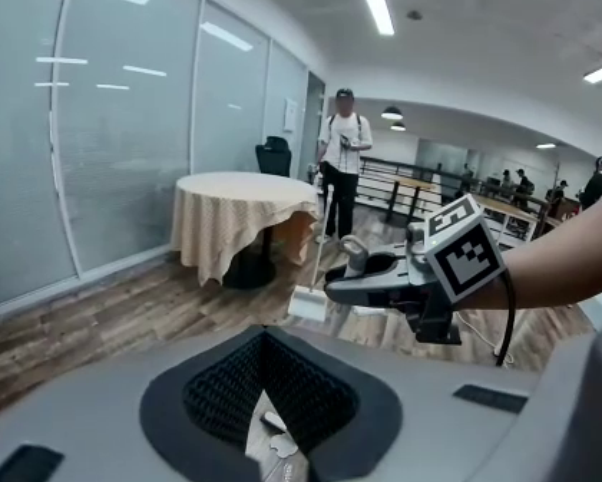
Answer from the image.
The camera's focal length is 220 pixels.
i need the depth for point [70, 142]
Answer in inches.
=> ~30.6 inches.
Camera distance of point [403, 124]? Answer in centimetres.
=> ~450.2 centimetres.
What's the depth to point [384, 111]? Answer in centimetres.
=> ~459.1 centimetres.
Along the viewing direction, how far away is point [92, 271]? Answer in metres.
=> ~1.159 metres.
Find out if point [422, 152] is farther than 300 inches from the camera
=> No.
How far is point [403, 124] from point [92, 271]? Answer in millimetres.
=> ~5947 millimetres.
